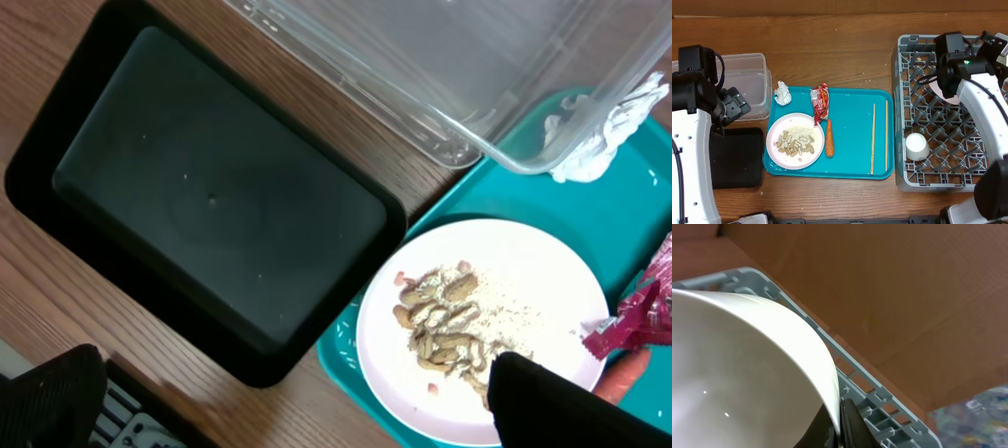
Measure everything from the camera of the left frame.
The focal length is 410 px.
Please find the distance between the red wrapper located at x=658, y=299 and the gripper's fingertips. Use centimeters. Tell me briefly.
The red wrapper located at x=658, y=299 is 33.2 cm away.
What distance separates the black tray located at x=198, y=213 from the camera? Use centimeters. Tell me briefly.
I'd estimate 33.7 cm.
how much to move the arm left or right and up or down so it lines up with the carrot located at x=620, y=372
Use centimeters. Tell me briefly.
Translate 24.7 cm right and 16.5 cm down.
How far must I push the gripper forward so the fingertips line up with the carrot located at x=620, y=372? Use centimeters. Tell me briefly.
Close to 15.6 cm.
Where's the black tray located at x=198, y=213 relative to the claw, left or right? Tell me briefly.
From what I can see, left.
